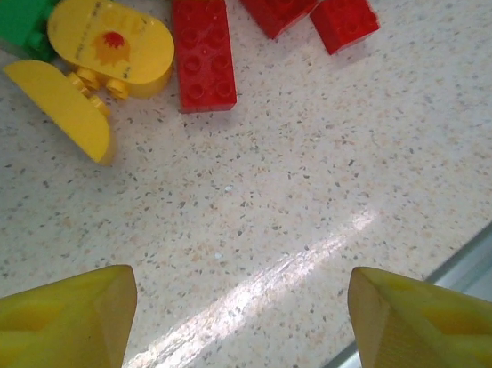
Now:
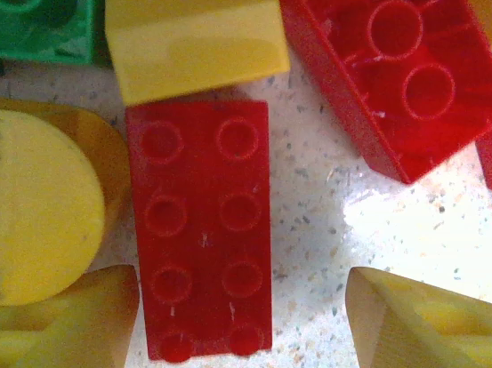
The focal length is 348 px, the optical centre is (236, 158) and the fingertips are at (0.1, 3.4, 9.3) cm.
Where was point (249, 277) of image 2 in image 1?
[223, 61]
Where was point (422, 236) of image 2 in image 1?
[303, 76]
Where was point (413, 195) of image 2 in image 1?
[295, 57]
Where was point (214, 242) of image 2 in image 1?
[209, 45]
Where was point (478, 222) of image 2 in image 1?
[327, 70]
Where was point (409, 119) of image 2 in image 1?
[279, 5]
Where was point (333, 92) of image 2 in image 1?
[251, 7]
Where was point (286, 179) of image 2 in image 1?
[236, 47]
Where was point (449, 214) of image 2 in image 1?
[313, 66]
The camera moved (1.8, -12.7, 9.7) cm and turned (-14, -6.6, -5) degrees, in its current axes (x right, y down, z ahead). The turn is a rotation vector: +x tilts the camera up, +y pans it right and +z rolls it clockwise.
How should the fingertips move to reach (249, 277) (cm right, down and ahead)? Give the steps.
In image 1: (223, 61)
Lens distortion: small
With the camera's turn undone = (223, 61) rotated by (14, 6.6, 5) degrees = (278, -39)
Disparity in y = -39 - 277 = -316 px
Pixels from centre = -39 - 158 = -197 px
Depth = (focal length × move down - pixels from centre × move ahead) / disparity = (348 × (-12.7) - (-197) × 9.7) / (-316) = (-4419.6 - (-1910.9)) / (-316) = -2508.7 / (-316) = 7.9 cm
Right of the camera = (x - centre x) × depth / focal length = (249 - 236) × 7.9 / 348 = 0.3 cm
Down from the camera = (y - centre y) × depth / focal length = (277 - 158) × 7.9 / 348 = 2.7 cm
From the fingertips = (right, down, depth) - fingertips = (0.3, 2.7, 7.9) - (0.1, 3.4, 9.3) = (0.2, -0.7, -1.4) cm
Would the fingertips close on that exact spot? maybe
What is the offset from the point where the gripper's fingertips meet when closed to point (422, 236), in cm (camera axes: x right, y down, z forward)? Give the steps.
In image 1: (303, 76)
Lens distortion: small
With the camera's turn undone = (303, 76) rotated by (14, 6.6, 5) degrees = (366, -17)
Disparity in y = -17 - 236 = -253 px
Pixels from centre = -17 - 158 = -175 px
Depth = (focal length × move down - pixels from centre × move ahead) / disparity = (348 × (-12.7) - (-175) × 9.7) / (-253) = (-4419.6 - (-1697.5)) / (-253) = -2722.1 / (-253) = 10.8 cm
Right of the camera = (x - centre x) × depth / focal length = (422 - 236) × 10.8 / 348 = 5.8 cm
Down from the camera = (y - centre y) × depth / focal length = (236 - 158) × 10.8 / 348 = 2.4 cm
From the fingertips = (right, down, depth) - fingertips = (5.8, 2.4, 10.8) - (0.1, 3.4, 9.3) = (5.7, -1.0, 1.5) cm
Would the fingertips close on that exact spot? no
